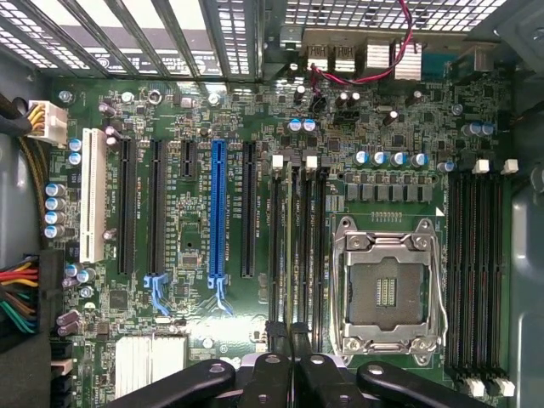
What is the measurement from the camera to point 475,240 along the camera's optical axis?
233 millimetres

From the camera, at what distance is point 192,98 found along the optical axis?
0.749 ft

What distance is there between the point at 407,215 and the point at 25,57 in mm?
262

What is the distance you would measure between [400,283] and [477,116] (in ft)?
0.430

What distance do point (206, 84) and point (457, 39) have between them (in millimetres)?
162

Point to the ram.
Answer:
[289, 246]

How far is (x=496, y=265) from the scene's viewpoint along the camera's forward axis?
231mm

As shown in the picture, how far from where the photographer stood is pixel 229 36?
0.555 ft

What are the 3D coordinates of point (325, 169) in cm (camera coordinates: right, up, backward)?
(3.5, 2.5, -21.7)

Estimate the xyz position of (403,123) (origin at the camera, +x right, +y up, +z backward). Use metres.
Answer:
(0.092, 0.059, -0.233)

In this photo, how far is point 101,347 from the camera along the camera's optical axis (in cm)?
22.4

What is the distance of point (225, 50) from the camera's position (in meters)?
0.185

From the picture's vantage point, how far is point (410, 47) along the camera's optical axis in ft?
0.671

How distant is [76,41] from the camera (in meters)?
0.178

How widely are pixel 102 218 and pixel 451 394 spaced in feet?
0.694
